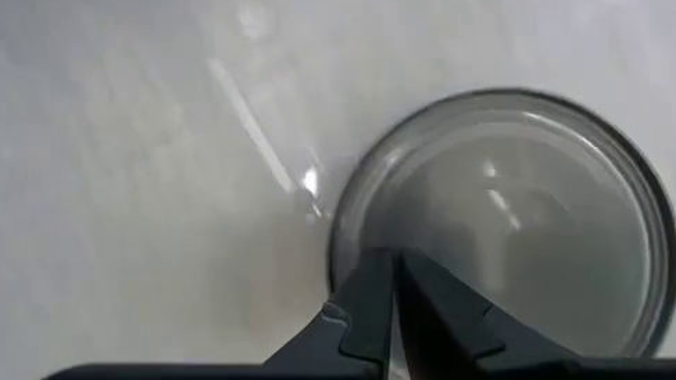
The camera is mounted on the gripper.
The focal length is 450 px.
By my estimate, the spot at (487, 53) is 0.14 metres from the camera.
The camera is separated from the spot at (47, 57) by 0.16 metres.
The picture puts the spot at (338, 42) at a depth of 0.15 metres.
